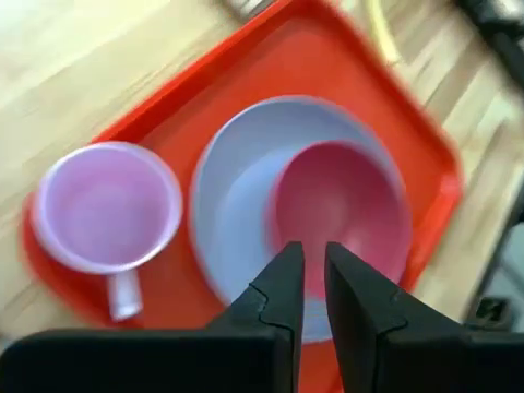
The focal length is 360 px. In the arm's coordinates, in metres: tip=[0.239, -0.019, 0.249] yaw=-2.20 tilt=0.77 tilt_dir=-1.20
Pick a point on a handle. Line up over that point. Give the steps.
Handle: pixel (124, 289)
Where the gripper would land: (171, 288)
Offset right in the picture ≈ -0.043 m
Offset up in the picture ≈ -0.003 m
Picture right, in the arm's axes = (cos(yaw), sin(yaw)) = (cos(-2.20), sin(-2.20)) = (-0.589, -0.808)
Picture up, in the arm's axes = (-sin(yaw), cos(yaw)) = (0.808, -0.589)
Move = offset right · picture right + offset up · picture up = -0.043 · (-0.589, -0.808) + (-0.003) · (0.808, -0.589) = (0.023, 0.037) m
Target = tip + move = (0.239, -0.019) + (0.023, 0.037) = (0.262, 0.018) m
Distance to move = √(0.023² + 0.037²) = 0.044 m
Already lined up (within 0.02 m)? 0.044 ≥ 0.02, so no
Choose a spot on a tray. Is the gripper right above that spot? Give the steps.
Tray: pixel (297, 52)
Where the gripper would land: (171, 288)
Offset right in the picture ≈ 0.126 m
Offset up in the picture ≈ 0.289 m
Picture right, in the arm's axes = (cos(yaw), sin(yaw)) = (cos(-2.20), sin(-2.20)) = (-0.589, -0.808)
Picture up, in the arm's axes = (-sin(yaw), cos(yaw)) = (0.808, -0.589)
Move = offset right · picture right + offset up · picture up = 0.126 · (-0.589, -0.808) + 0.289 · (0.808, -0.589) = (0.159, -0.272) m
Target = tip + move = (0.239, -0.019) + (0.159, -0.272) = (0.398, -0.291) m
Distance to move = √(0.159² + (-0.272)²) = 0.315 m
Lined up (within 0.02 m)? 0.315 ≥ 0.02, so no
